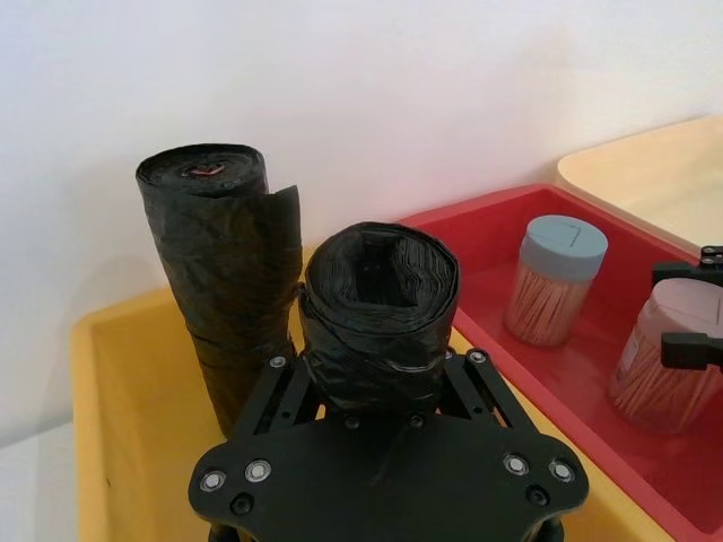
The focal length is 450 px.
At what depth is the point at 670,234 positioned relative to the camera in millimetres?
299

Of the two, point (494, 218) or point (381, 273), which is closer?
point (381, 273)

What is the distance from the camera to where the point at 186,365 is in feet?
0.878

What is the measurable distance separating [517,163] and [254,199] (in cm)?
28.8

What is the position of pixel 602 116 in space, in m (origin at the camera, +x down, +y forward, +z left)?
(-0.135, 0.404, -0.219)

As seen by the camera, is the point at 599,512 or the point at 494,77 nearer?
the point at 599,512

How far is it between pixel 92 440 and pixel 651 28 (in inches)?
19.39

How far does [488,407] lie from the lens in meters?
0.136

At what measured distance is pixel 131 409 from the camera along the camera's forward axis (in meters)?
0.255

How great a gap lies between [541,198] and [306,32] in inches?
8.93

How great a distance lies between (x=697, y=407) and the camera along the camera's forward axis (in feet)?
0.783

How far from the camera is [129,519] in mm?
183

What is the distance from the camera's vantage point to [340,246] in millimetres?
136

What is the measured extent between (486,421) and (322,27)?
22.2 cm

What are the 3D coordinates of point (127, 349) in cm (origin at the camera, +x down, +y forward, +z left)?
(4.7, 24.6, 13.1)

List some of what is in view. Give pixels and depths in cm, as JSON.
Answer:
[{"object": "garbage bag", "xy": [381, 283], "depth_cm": 13.4}]

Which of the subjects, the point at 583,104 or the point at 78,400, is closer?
the point at 78,400

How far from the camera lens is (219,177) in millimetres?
160
